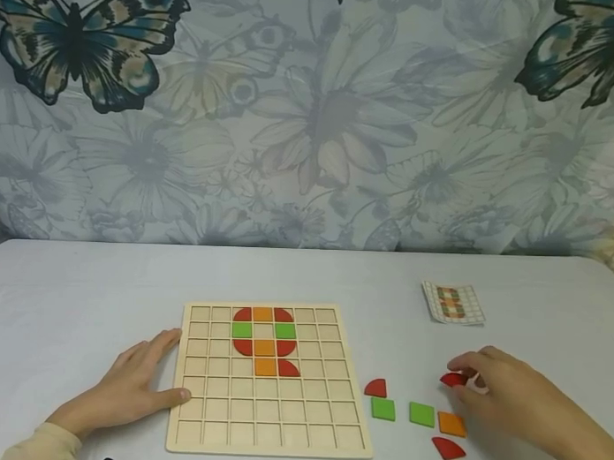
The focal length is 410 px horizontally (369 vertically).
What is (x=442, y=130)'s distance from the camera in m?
0.565

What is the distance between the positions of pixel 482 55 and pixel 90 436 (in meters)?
0.625

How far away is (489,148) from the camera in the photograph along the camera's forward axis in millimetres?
611

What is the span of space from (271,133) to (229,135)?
5.8 centimetres

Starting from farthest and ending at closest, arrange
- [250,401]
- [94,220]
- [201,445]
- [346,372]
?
[94,220] > [346,372] > [250,401] > [201,445]

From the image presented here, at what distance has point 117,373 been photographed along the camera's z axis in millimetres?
452

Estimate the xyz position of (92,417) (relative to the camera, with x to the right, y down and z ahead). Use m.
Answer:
(-0.207, 0.205, 0.367)

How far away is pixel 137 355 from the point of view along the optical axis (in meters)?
0.491

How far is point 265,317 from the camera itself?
580 mm

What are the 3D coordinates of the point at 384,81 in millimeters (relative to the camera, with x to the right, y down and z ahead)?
(88, -197, 528)

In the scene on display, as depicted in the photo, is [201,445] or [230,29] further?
[230,29]

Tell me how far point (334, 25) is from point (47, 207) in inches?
19.87

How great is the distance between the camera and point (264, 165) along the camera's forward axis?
2.050ft

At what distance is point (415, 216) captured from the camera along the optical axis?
2.317 feet

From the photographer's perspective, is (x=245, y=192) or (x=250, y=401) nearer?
(x=250, y=401)

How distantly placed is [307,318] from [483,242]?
1.212ft

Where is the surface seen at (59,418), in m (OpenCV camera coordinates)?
(-0.239, 0.206, 0.361)

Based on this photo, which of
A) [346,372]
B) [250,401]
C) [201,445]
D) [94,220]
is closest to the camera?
[201,445]

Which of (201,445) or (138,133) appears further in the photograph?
(138,133)

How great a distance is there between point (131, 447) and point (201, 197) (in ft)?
1.289

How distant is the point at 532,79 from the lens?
1.796 ft

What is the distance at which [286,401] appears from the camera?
488 millimetres

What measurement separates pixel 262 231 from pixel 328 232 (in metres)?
0.110
